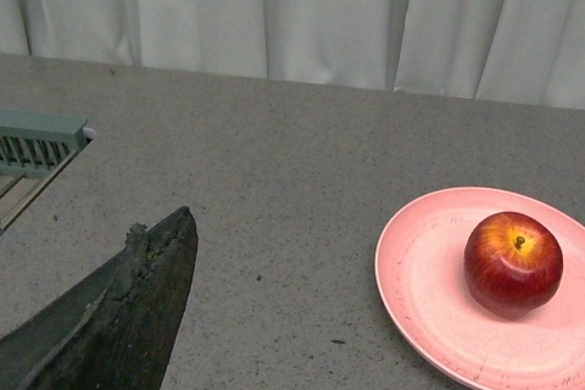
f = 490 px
What's the actual width across the apple at pixel (x=512, y=261)? Reply in plain English. To fit around the apple at pixel (x=512, y=261), the fingers should spread 3.1 in.
Work out how far the apple at pixel (x=512, y=261) is from the camera's viewpoint. Reply in plain English. From the look of it, the apple at pixel (x=512, y=261) is 15.1 in from the camera.
